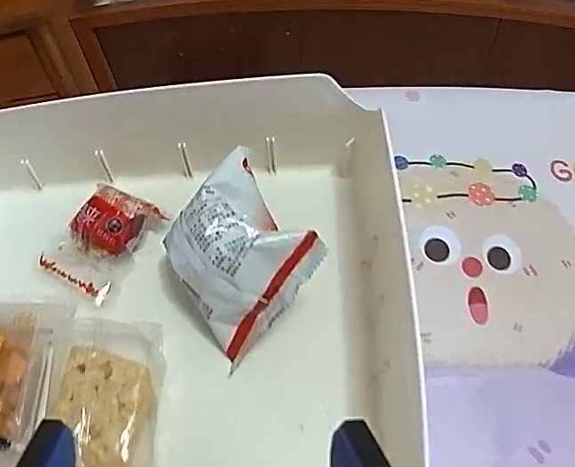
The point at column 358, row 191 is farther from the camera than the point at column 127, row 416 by 0.080 metres.
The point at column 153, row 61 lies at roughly 1.136 metres from the camera.
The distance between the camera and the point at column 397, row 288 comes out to 0.264 metres.
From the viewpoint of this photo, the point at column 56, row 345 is 0.295 metres away.
